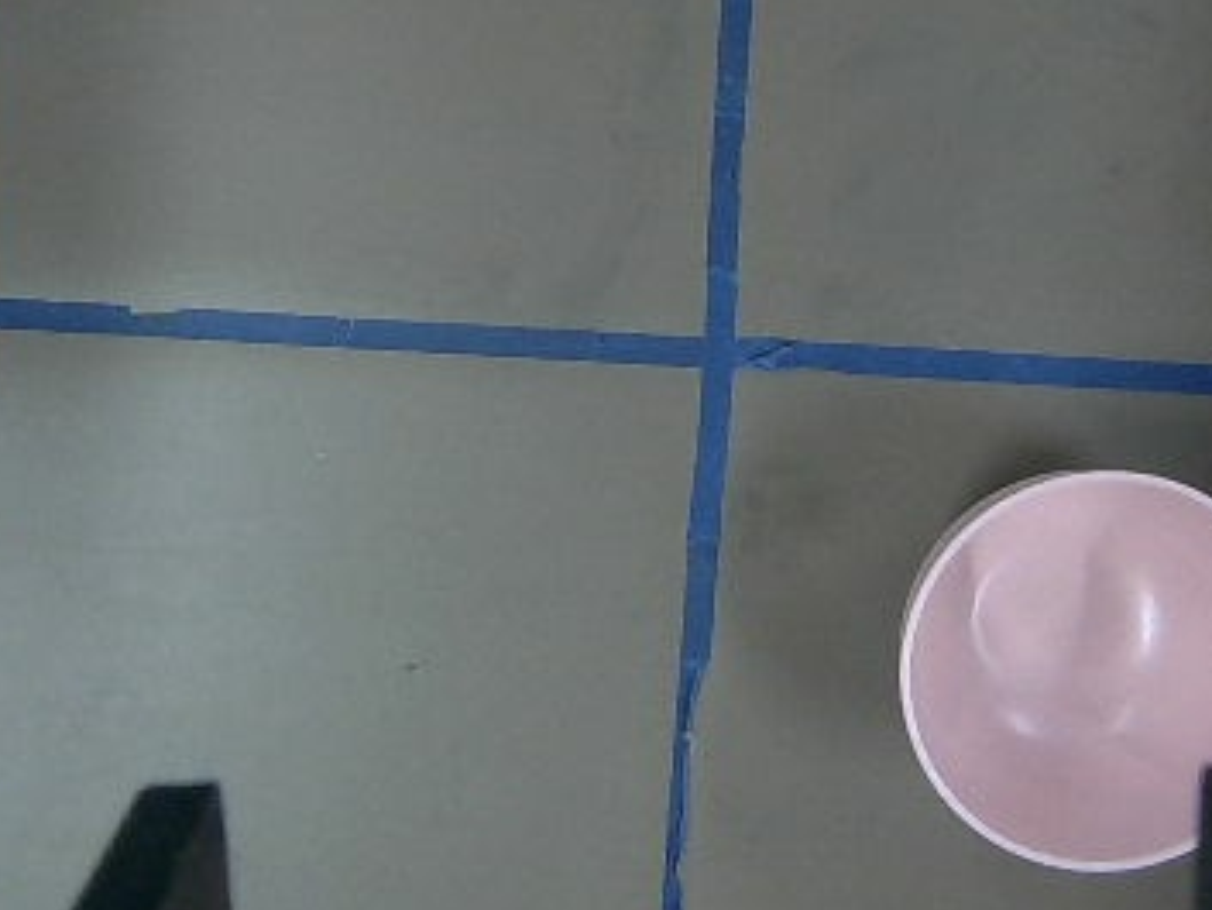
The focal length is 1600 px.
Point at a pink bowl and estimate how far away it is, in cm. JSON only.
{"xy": [1107, 643], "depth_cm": 51.7}
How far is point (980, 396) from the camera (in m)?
0.515
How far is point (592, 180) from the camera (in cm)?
51.0
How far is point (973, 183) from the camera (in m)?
0.510
